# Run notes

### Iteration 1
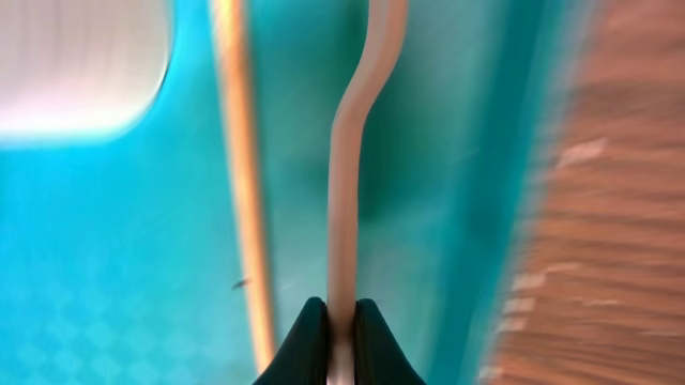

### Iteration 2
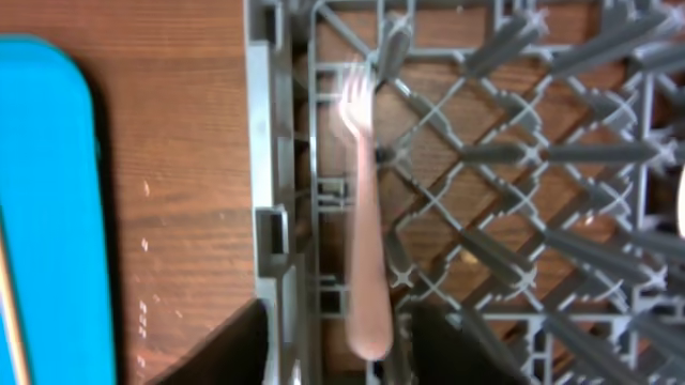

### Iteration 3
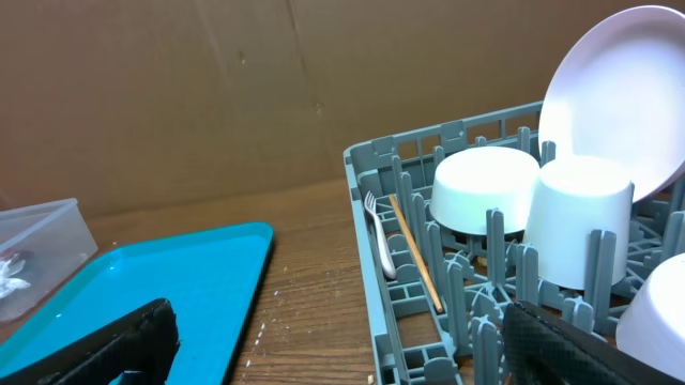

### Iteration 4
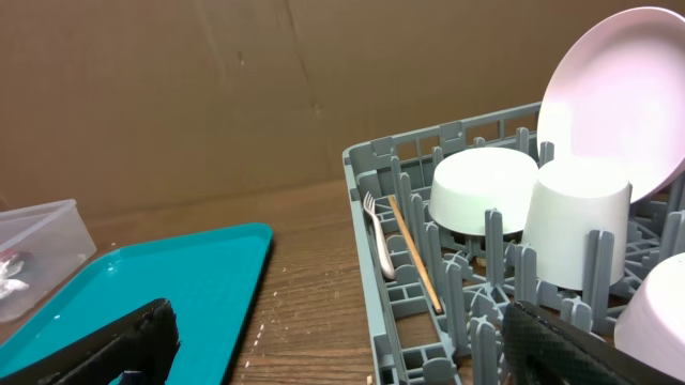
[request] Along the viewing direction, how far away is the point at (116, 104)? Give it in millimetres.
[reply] Roughly 645 millimeters.
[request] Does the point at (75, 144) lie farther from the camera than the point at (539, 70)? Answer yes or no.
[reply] Yes
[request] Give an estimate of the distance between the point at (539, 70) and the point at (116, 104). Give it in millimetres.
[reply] Around 738 millimeters, point to point.
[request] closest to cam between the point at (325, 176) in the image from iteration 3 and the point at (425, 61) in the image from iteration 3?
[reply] The point at (425, 61) in the image from iteration 3, by the look of it.
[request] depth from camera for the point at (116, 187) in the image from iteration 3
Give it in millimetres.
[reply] Around 732 millimeters.
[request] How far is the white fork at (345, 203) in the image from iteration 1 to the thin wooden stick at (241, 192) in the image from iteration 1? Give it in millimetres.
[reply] It comes to 36 millimeters.
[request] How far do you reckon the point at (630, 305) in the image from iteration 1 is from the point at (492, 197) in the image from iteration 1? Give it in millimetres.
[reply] approx 67 millimeters
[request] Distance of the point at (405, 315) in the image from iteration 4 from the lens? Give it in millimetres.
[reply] 322 millimeters from the camera.
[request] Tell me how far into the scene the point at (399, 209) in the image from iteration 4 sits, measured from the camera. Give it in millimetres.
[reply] Maybe 461 millimeters.
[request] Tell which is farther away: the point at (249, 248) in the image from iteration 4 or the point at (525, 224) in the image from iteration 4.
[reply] The point at (249, 248) in the image from iteration 4, I'd say.
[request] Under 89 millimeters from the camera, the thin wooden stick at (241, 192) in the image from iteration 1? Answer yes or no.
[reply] No
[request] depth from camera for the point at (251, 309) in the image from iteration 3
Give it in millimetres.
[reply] The camera is 382 millimeters from the point at (251, 309) in the image from iteration 3.
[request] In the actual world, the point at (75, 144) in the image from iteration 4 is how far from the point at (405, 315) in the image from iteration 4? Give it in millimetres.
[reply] roughly 733 millimeters
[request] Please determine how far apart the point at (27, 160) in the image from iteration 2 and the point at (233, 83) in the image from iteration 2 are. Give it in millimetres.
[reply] 164 millimeters or so.
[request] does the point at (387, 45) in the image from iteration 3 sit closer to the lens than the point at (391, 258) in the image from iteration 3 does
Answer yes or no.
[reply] No
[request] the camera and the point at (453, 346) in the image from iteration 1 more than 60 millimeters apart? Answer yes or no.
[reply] Yes
